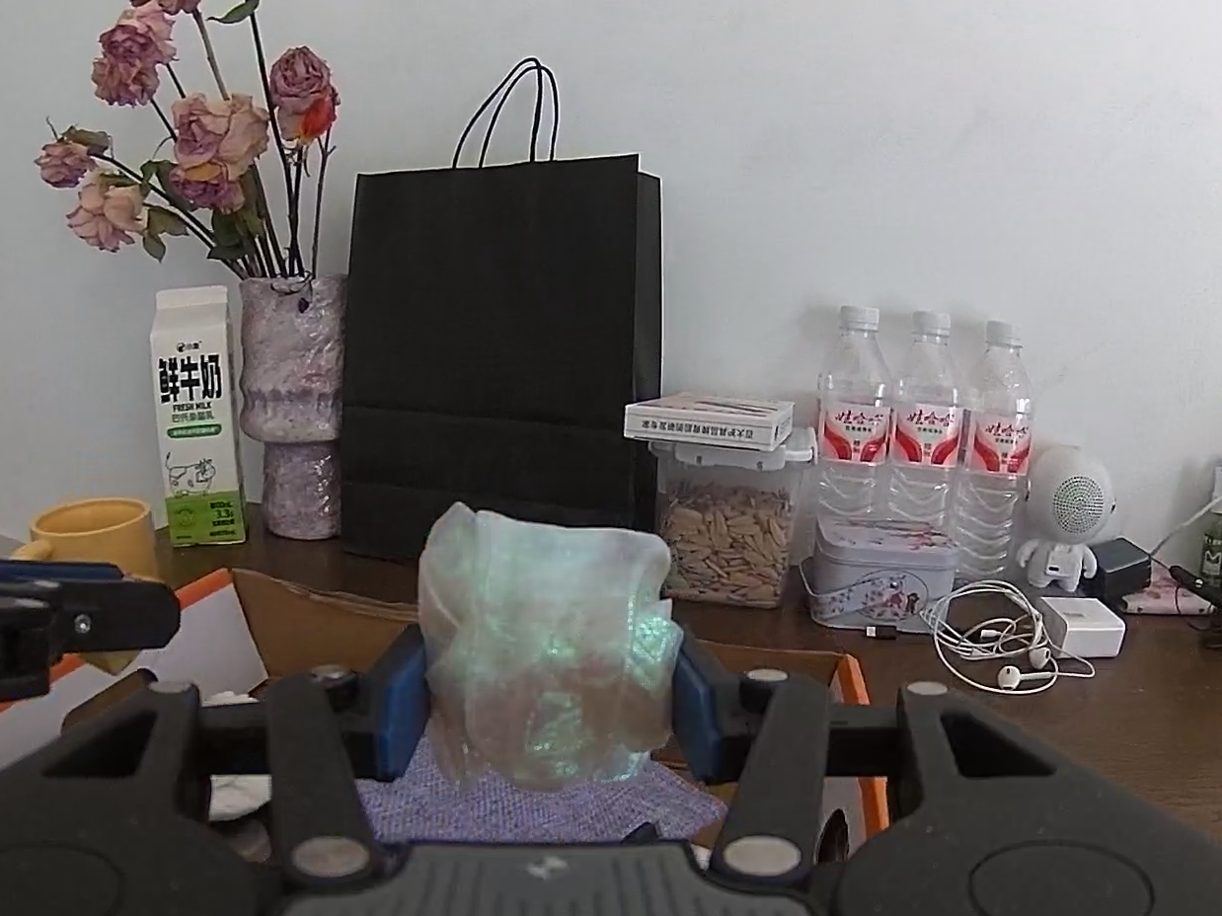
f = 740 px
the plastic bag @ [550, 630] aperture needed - 0.043 m
